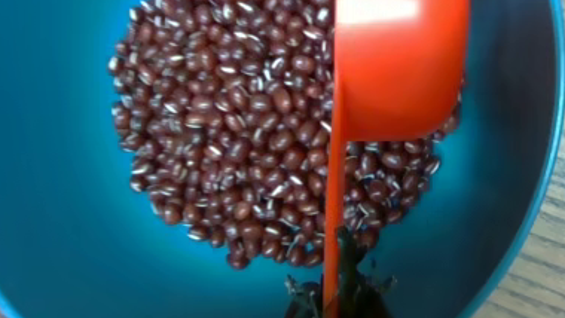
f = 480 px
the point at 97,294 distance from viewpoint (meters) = 0.155
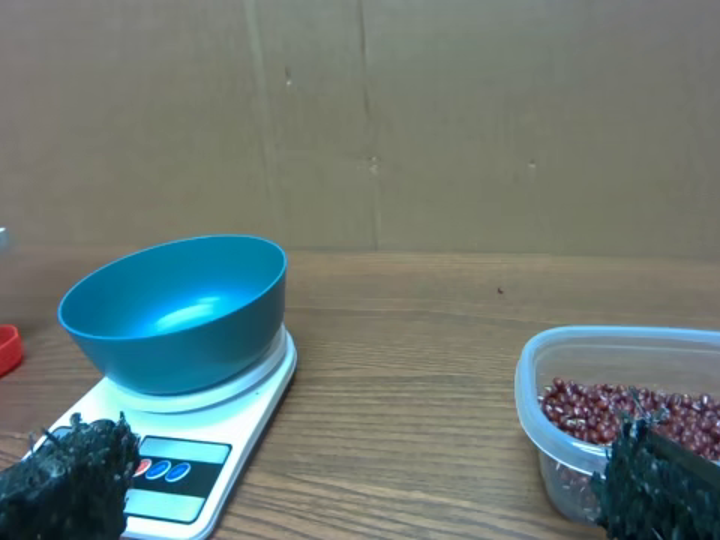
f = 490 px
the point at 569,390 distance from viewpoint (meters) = 0.310
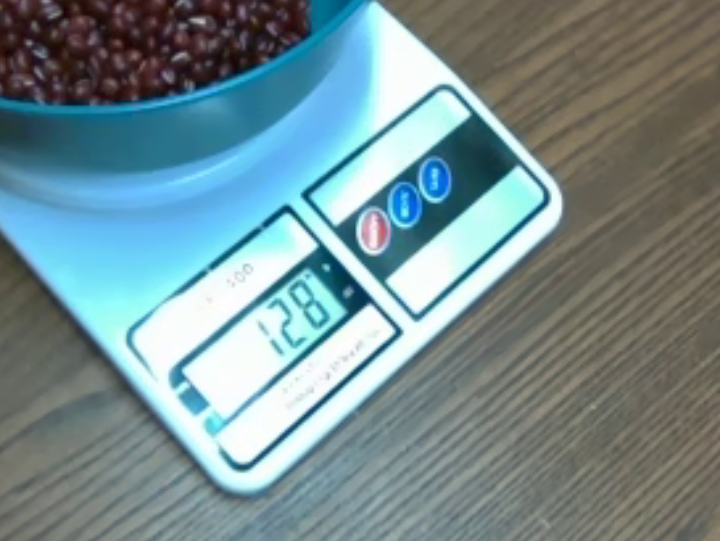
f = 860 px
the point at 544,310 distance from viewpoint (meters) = 0.297
